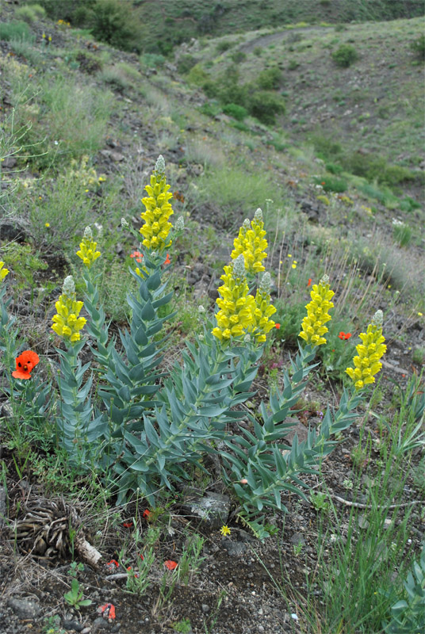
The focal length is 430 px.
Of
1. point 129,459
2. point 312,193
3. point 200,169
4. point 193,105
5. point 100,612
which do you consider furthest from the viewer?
point 193,105

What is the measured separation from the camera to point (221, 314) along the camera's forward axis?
178cm

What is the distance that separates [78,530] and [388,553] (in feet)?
4.54

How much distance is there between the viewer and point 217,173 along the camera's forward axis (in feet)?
21.6

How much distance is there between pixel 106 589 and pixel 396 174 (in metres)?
19.8

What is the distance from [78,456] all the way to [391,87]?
30945 mm

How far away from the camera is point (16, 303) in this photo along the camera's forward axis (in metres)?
2.98

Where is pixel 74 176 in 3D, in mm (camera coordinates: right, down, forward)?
(-1512, -1538, 4715)

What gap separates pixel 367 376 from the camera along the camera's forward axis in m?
2.21

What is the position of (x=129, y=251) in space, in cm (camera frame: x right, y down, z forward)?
(-79, -62, 412)

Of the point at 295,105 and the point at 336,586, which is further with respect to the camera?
the point at 295,105

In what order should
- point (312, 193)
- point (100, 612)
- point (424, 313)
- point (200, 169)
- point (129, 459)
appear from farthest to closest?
point (312, 193) → point (200, 169) → point (424, 313) → point (129, 459) → point (100, 612)

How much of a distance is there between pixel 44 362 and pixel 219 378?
1.24 m

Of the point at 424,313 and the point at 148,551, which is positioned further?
the point at 424,313

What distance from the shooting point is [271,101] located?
20.9 meters

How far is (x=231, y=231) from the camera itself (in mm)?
5723

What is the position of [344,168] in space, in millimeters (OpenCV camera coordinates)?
(5366, -6042, 17531)

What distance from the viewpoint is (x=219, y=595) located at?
6.29 feet

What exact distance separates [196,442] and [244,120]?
15.6 metres

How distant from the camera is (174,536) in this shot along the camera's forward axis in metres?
2.11

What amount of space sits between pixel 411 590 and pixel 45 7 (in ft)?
67.7

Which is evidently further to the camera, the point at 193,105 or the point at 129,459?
the point at 193,105

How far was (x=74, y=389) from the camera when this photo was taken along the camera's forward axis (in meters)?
1.89
